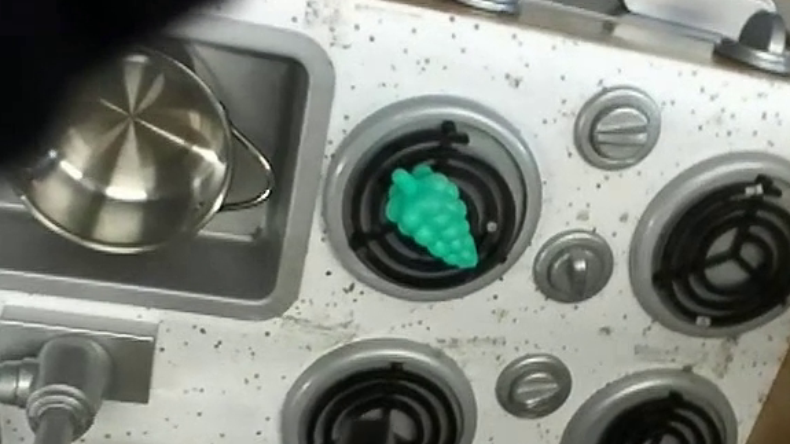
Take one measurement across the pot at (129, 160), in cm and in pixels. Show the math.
Physical size ≈ 12.8 cm
Opposite edges: (41, 223), (222, 103)
Apparent size = √((222 − 41)² + (223 − 103)²) = 217 px
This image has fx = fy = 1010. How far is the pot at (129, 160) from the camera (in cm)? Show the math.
Distance from the camera = focal length × physical size ÷ apparent size = 1010 × 12.8 ÷ 217 = 59.6 cm
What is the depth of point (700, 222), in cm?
63.9
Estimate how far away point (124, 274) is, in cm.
61.8
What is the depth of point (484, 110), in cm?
58.7
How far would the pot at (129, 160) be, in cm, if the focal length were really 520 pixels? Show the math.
Distance from the camera = focal length × physical size ÷ apparent size = 520 × 12.8 ÷ 217 = 30.7 cm
